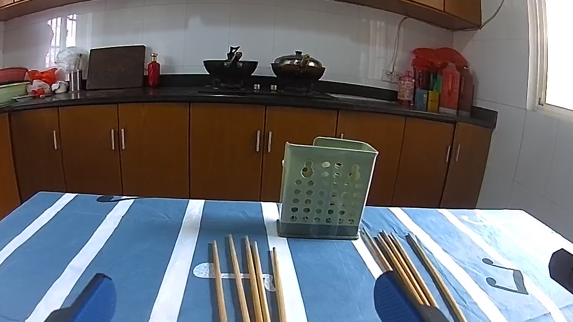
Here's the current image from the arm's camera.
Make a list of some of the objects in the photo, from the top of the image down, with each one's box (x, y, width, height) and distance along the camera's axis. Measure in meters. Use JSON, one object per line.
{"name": "dark cutting board", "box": [87, 45, 59, 45], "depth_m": 1.844}
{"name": "red bottle", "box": [147, 53, 13, 35], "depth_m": 1.869}
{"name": "black wok", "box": [271, 63, 54, 19], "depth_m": 1.664}
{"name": "red plastic bag", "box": [28, 67, 30, 18], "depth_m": 1.788}
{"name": "green plastic utensil holder", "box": [277, 137, 101, 102], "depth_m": 0.432}

